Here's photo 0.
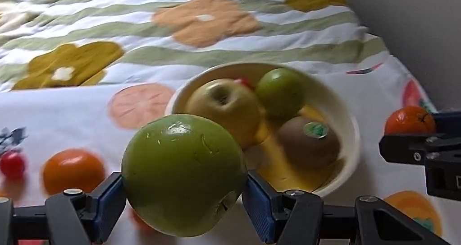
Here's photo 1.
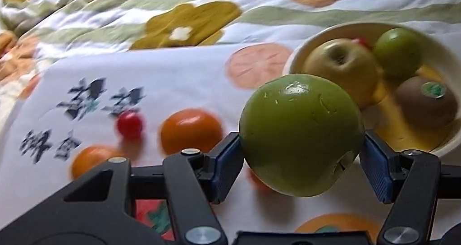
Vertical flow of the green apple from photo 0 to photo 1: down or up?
up

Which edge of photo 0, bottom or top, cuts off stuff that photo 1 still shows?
bottom

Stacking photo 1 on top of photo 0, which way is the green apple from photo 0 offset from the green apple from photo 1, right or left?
left

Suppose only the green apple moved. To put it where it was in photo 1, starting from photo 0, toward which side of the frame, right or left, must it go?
right

